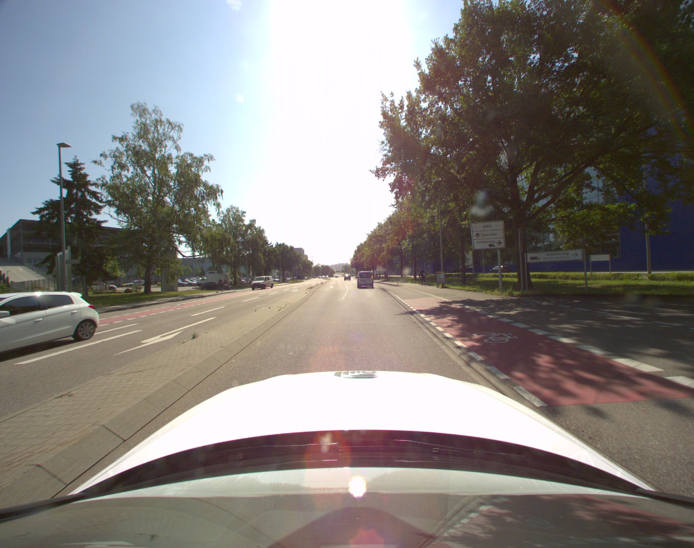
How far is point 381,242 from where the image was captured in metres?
50.2

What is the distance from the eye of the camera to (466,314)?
27.3 ft

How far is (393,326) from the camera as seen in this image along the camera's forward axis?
742cm

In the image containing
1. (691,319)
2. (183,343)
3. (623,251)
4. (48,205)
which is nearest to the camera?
(183,343)

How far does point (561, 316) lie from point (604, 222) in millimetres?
14119

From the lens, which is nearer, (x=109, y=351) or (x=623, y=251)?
(x=109, y=351)

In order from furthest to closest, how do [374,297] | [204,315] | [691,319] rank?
[374,297] > [204,315] > [691,319]

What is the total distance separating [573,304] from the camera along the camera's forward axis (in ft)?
27.4

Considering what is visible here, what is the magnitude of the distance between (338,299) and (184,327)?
8.57m

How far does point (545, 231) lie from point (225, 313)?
21.8 m

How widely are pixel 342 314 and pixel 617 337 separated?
7068 millimetres

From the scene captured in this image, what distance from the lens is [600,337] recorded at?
4.94 m

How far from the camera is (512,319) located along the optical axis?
7.15m

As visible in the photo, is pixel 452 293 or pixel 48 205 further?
pixel 48 205

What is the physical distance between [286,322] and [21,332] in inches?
235

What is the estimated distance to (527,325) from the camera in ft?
20.8

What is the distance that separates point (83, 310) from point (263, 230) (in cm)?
4933

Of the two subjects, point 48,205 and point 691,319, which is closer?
point 691,319

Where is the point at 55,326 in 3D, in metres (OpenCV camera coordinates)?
(-7.65, 1.37, 6.71)

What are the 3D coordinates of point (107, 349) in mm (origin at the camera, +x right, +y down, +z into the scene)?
(-5715, 1783, 6070)

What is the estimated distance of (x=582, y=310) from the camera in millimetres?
7361

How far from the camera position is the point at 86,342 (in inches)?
282

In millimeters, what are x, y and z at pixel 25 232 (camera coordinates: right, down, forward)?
(-98009, -11703, 77900)
